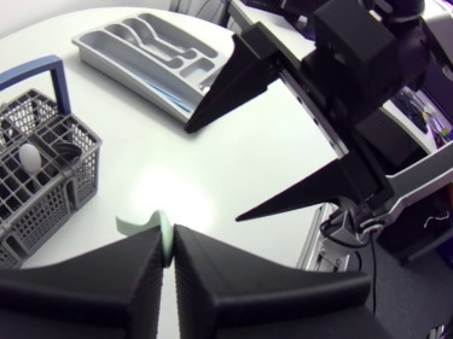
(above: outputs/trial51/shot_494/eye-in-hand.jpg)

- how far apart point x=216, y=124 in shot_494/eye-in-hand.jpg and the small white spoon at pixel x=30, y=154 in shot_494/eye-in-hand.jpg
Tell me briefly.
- ~39.9 cm
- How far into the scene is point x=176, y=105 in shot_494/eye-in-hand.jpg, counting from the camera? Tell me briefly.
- Estimated at 50.4 cm.
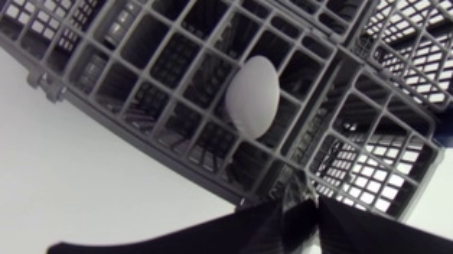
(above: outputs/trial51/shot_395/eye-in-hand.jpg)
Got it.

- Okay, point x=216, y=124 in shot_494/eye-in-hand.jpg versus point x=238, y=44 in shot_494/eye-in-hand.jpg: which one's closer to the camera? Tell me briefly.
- Point x=238, y=44 in shot_494/eye-in-hand.jpg is closer to the camera.
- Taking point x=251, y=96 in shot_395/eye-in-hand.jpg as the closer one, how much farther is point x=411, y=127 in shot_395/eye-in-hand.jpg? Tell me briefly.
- Roughly 2.9 cm farther from the camera.
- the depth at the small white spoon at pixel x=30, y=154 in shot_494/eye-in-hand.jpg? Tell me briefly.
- Around 22.6 cm.
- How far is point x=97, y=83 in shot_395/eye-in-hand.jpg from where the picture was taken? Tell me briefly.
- It's about 11.8 cm away.
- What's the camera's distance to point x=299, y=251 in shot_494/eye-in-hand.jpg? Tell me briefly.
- 47.0 cm.
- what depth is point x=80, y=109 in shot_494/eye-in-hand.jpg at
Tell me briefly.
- 45.9 cm.
